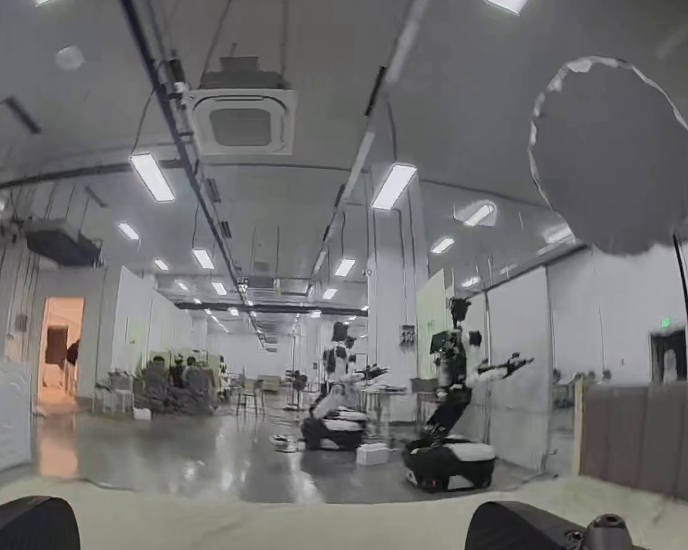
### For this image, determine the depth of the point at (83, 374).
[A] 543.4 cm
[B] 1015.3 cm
A

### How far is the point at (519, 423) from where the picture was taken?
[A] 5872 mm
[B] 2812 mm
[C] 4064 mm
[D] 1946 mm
B

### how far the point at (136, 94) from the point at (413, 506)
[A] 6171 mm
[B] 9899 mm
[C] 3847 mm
A

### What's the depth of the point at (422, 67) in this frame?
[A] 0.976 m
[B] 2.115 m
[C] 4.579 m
C

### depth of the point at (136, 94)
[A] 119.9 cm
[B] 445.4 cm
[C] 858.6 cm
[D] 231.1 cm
B

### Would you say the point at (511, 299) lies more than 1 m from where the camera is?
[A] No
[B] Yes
B

